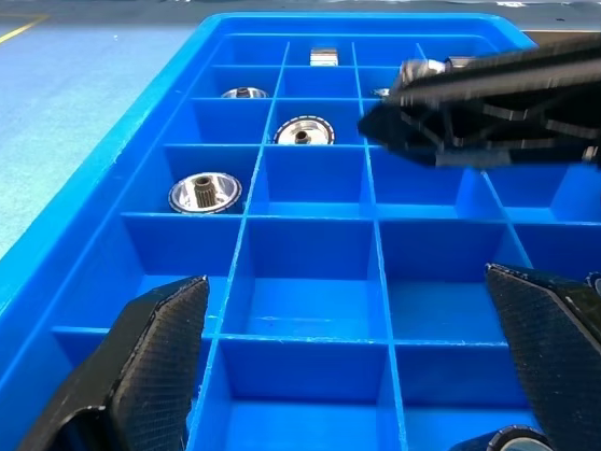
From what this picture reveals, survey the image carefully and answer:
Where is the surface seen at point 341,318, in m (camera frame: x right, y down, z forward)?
(0.017, 0.038, 0.174)

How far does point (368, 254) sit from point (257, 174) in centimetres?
6.3

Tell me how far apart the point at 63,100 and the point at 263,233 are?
10.89 inches

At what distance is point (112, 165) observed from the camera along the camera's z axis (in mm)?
167

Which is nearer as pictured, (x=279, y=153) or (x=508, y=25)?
(x=279, y=153)

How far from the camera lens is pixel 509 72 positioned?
0.385 feet

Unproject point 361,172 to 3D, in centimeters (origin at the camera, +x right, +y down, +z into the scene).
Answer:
(3.1, -2.7, 21.7)

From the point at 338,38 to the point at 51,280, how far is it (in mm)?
274

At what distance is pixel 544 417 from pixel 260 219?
0.116m

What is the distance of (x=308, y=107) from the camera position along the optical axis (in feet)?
0.828

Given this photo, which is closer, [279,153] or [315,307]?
[315,307]

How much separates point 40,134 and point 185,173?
164mm

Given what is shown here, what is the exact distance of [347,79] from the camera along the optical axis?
0.956ft

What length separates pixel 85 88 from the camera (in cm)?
37.1

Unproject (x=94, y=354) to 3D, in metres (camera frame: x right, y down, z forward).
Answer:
(-0.033, 0.021, 0.068)

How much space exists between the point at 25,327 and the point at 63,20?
21.32 inches

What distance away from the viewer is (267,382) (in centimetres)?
13.8

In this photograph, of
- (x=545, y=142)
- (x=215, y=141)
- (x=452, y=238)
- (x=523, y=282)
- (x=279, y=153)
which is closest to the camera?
(x=523, y=282)

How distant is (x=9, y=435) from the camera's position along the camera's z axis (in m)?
0.108

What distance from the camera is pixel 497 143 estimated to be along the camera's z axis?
0.126 m

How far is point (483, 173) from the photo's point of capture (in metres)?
0.188

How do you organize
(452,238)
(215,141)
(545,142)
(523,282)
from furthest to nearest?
(215,141), (452,238), (545,142), (523,282)

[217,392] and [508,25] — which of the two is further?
[508,25]
